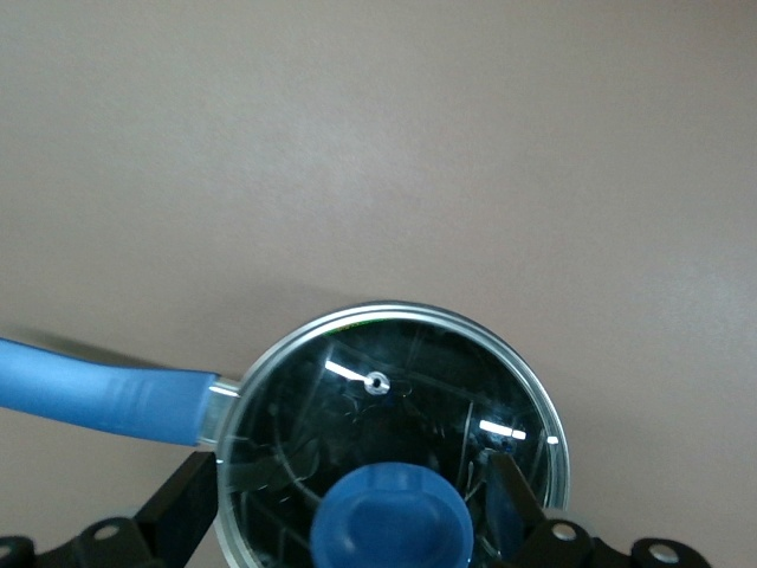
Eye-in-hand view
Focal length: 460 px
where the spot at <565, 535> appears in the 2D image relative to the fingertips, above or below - Below.
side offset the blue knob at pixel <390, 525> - Right 13 mm.
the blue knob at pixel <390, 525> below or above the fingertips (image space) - Below.
